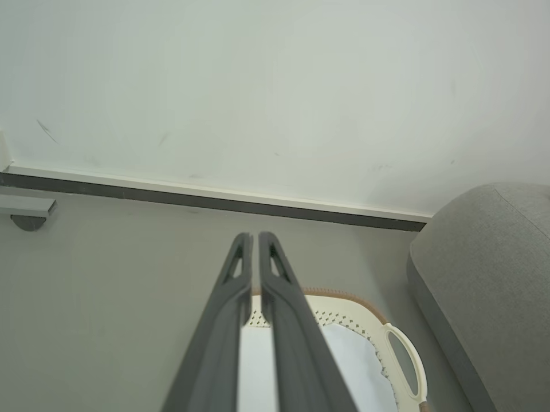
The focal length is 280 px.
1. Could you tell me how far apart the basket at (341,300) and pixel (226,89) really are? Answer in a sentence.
It's about 19.1 inches.
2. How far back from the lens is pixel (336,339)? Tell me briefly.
Somewhere near 19.9 inches.
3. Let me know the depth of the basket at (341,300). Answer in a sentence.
The basket at (341,300) sits about 19.2 inches away.
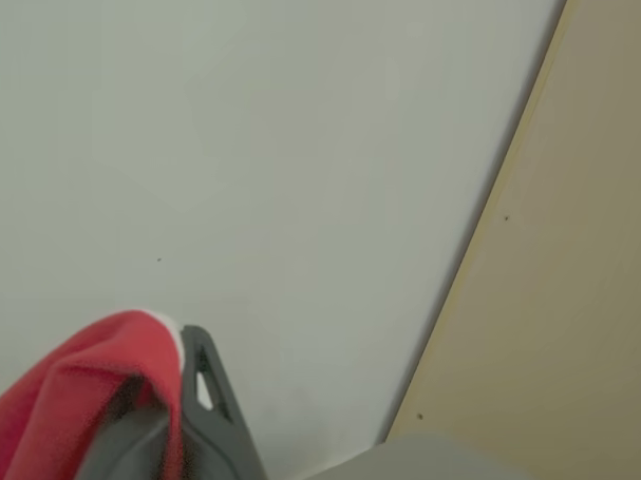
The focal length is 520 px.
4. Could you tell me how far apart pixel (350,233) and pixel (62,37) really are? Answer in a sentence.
It's about 16.8 inches.
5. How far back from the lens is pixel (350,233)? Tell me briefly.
Somewhere near 27.9 inches.
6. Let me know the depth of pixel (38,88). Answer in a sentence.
Pixel (38,88) sits about 15.0 inches away.
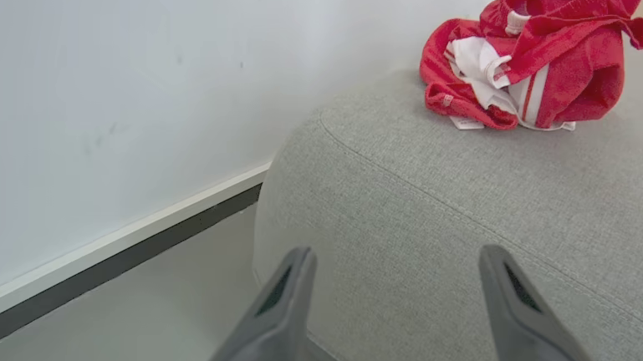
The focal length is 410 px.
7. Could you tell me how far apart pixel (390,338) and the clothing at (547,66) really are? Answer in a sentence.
It's about 10.6 inches.
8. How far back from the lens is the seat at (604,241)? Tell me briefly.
Somewhere near 10.7 inches.
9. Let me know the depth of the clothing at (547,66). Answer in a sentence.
The clothing at (547,66) sits about 12.8 inches away.
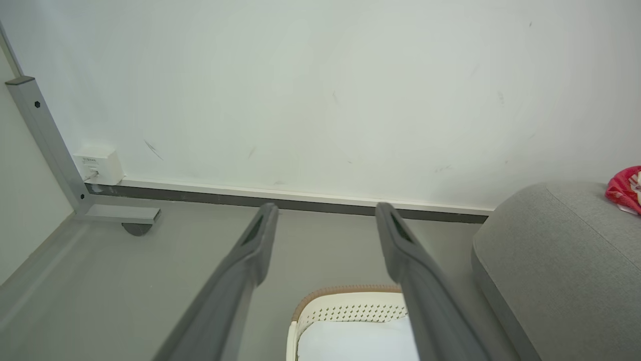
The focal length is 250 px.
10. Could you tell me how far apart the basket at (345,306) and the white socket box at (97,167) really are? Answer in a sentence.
It's about 28.6 inches.
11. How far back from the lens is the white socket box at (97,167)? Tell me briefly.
Somewhere near 24.9 inches.
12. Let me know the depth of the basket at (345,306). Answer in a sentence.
The basket at (345,306) sits about 18.2 inches away.
